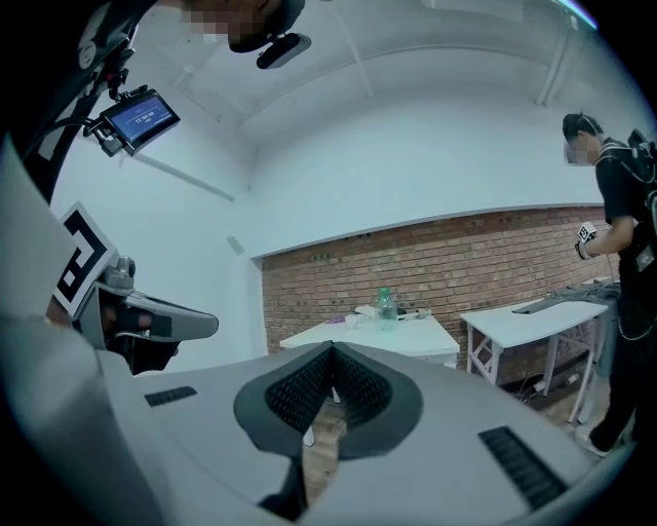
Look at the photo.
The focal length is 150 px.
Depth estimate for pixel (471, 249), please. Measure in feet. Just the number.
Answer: 3
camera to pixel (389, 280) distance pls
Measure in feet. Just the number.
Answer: 4
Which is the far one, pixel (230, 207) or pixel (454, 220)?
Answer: pixel (230, 207)
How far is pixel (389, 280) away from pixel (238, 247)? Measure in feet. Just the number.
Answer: 5
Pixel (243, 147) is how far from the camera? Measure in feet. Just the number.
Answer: 5
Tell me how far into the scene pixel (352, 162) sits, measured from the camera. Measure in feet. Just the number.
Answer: 4
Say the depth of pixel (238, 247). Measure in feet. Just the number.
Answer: 5
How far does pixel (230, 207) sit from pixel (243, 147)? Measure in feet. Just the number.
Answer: 3
